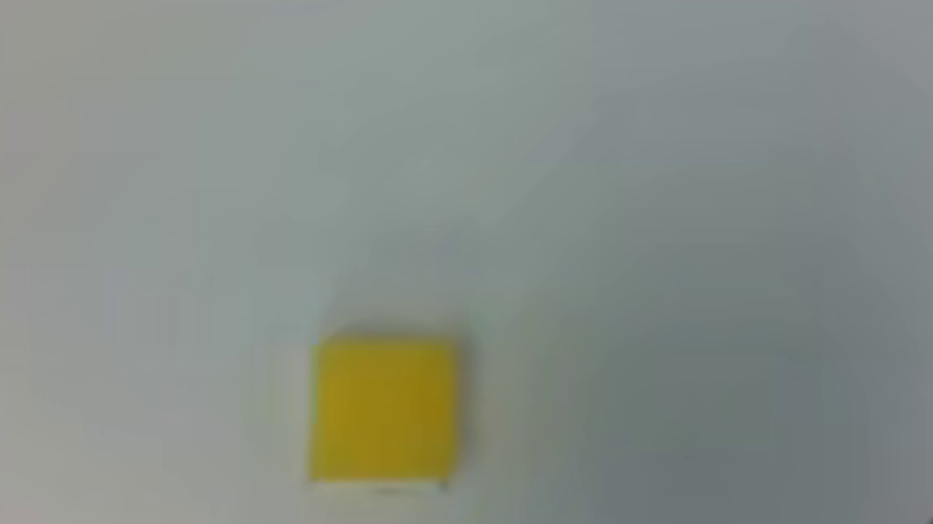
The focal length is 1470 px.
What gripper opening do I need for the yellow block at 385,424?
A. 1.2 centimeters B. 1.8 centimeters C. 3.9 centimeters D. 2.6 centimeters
C. 3.9 centimeters
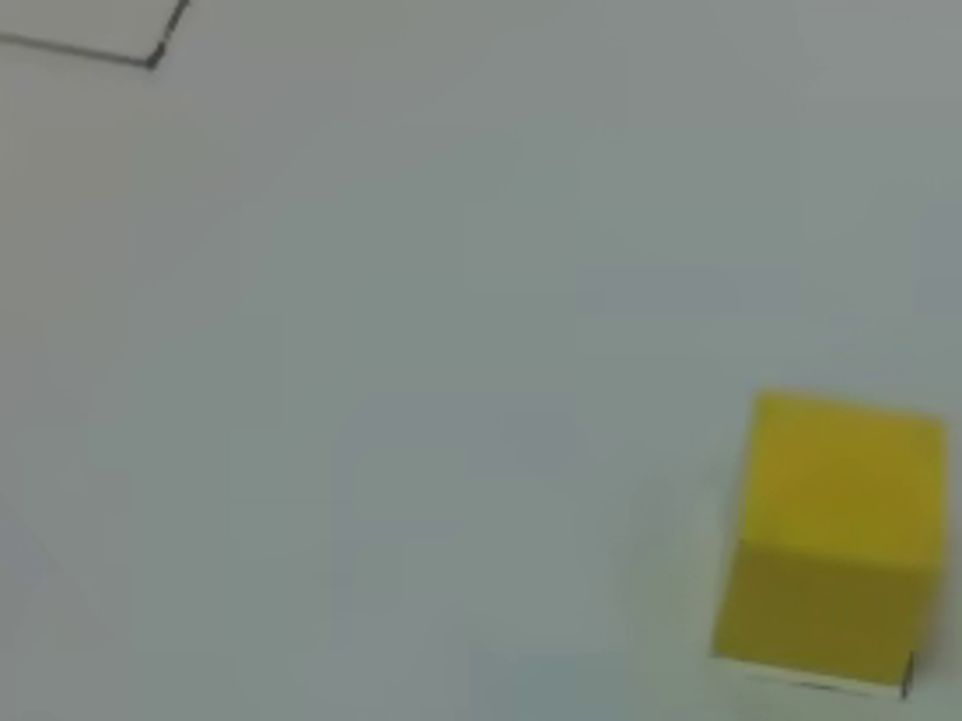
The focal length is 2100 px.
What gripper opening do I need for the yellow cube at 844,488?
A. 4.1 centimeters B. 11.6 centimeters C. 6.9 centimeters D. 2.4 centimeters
A. 4.1 centimeters
